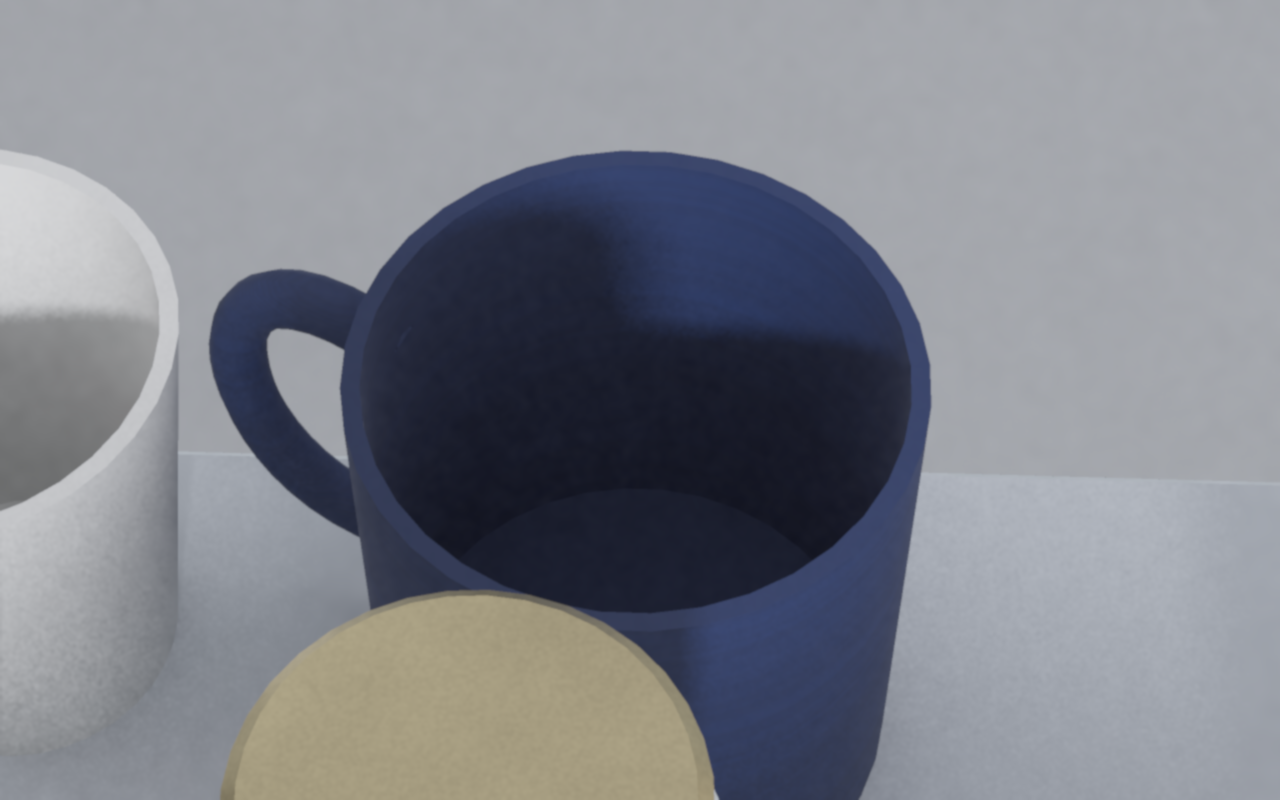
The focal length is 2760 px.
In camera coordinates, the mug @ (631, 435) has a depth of 50.8 cm.
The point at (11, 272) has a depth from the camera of 47.7 cm.
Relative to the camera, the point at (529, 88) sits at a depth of 149.8 cm.
